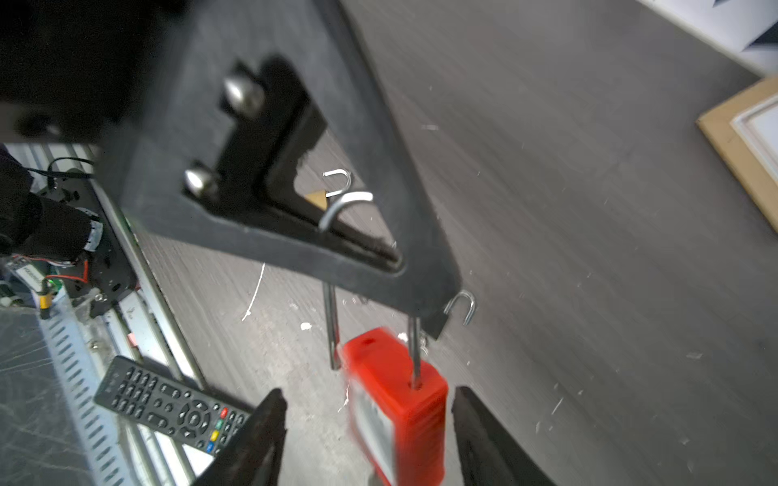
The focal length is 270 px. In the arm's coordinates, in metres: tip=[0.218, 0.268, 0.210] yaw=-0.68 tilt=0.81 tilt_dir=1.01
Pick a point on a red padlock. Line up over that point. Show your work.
Red padlock: pixel (395, 412)
Where the gripper would land: (368, 401)
Error right in the image ≈ 0.009 m
Error up in the image ≈ 0.000 m
Image right, in the arm's axes = (cos(yaw), sin(yaw)) = (cos(-0.68), sin(-0.68)) = (0.778, -0.629)
Image up, in the arm's axes = (-sin(yaw), cos(yaw)) = (0.629, 0.778)
Move = error right × image right + error up × image up = 0.009 × (0.778, -0.629) + 0.000 × (0.629, 0.778) = (0.007, -0.006) m
New position = tip + move = (0.218, 0.268) + (0.007, -0.006) = (0.225, 0.262) m
Distance to move = √(0.007² + (-0.006)²) = 0.009 m
Lined up before the move (within 0.02 m)? 0.009 < 0.02, so yes
